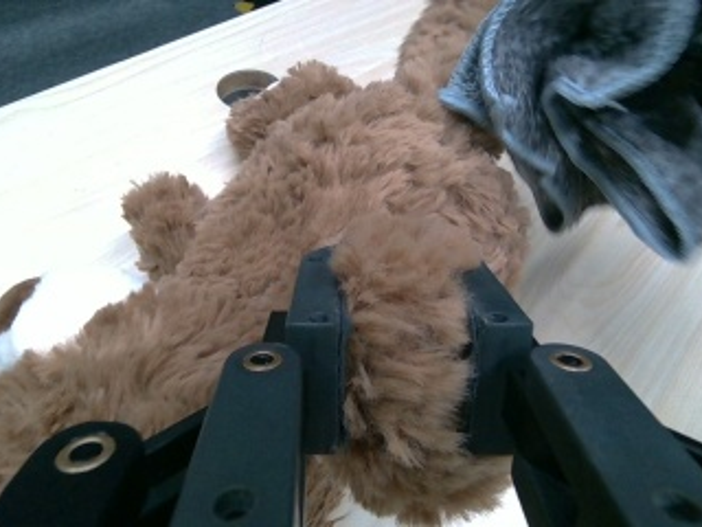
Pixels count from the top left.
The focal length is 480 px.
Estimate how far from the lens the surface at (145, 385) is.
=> about 9.5 cm
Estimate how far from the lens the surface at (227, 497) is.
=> about 4.9 cm
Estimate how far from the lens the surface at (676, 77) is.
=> about 16.2 cm
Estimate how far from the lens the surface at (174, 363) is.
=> about 9.9 cm
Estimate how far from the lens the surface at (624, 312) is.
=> about 28.4 cm
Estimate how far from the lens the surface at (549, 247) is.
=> about 30.5 cm
